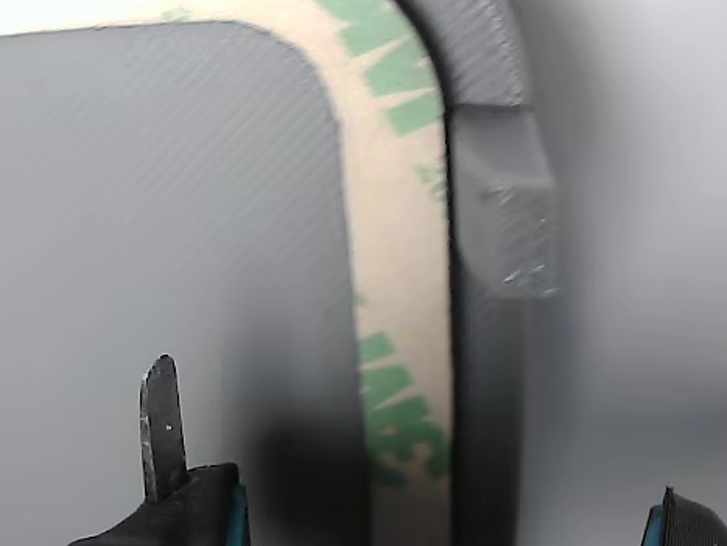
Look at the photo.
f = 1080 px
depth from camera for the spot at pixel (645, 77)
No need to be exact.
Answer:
16 centimetres.
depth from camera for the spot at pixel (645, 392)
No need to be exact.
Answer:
19 centimetres.
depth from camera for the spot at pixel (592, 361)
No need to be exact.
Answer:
19 centimetres.
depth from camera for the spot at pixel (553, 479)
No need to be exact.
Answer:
20 centimetres.
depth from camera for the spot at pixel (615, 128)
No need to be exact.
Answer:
17 centimetres.
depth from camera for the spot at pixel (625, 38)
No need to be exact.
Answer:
16 centimetres.
